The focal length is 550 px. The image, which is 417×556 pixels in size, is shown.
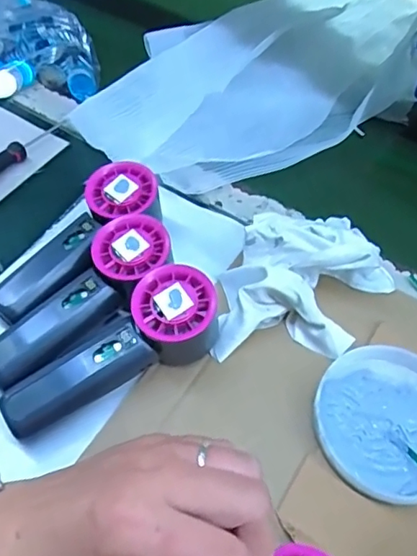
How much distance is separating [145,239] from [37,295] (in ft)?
0.291

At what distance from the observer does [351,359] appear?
0.388 m

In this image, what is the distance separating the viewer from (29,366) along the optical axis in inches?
14.33

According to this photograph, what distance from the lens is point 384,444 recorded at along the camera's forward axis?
0.367m

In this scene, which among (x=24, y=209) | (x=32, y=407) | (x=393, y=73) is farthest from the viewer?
(x=393, y=73)

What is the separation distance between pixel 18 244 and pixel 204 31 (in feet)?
1.041

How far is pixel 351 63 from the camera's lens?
2.003 ft

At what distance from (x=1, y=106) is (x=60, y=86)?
0.065m

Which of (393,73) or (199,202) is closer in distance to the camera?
(199,202)

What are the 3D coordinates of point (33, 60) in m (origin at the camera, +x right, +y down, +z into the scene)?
(-0.189, -0.234, 0.571)

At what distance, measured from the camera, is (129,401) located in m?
0.383

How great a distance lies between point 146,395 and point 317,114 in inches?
13.88

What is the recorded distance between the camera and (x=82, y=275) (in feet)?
1.296

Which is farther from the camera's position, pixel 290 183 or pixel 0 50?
pixel 0 50

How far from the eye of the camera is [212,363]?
0.400 m

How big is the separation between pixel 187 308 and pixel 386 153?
0.337m

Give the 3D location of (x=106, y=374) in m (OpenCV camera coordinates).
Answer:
(-0.067, 0.063, 0.362)

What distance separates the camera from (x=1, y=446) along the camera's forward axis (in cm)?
36.6

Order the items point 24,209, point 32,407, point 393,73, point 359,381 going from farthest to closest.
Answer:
point 393,73 → point 24,209 → point 359,381 → point 32,407

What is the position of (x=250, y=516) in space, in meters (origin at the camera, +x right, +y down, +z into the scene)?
(0.018, 0.102, 0.240)

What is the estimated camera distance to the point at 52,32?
0.597 metres

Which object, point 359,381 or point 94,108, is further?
point 94,108

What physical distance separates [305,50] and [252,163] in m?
0.164
